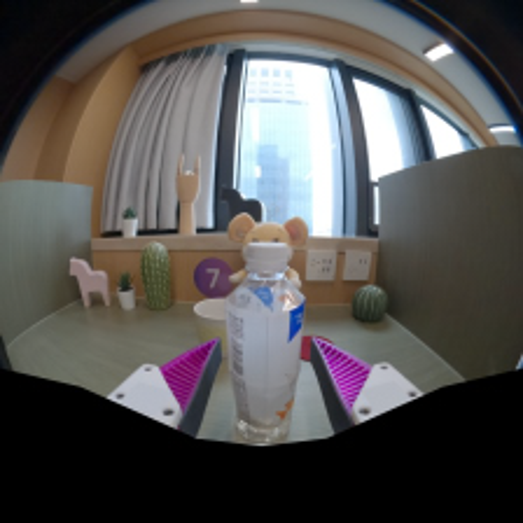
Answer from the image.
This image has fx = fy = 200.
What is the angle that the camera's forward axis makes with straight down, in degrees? 80
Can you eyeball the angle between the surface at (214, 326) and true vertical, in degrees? 2
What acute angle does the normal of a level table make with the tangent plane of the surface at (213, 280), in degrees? 2
